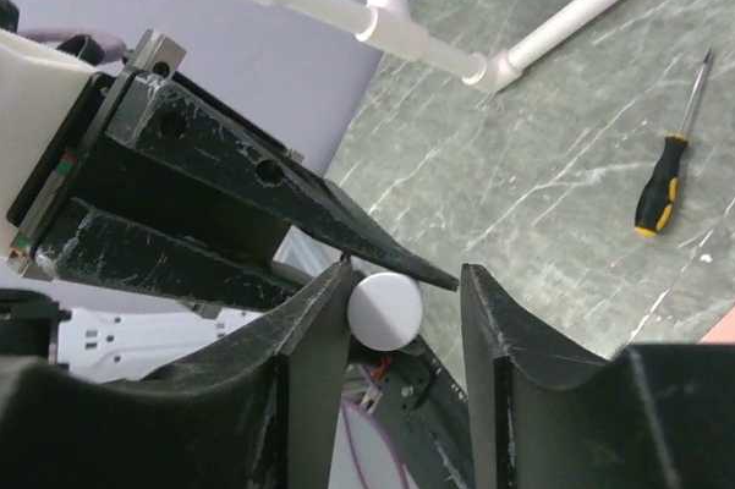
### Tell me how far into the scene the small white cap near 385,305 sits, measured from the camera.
0.143 metres

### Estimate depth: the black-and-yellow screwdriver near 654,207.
0.424 metres

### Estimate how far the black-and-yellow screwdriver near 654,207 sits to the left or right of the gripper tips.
Right 0.186 metres

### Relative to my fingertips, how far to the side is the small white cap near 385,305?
Left 0.006 metres

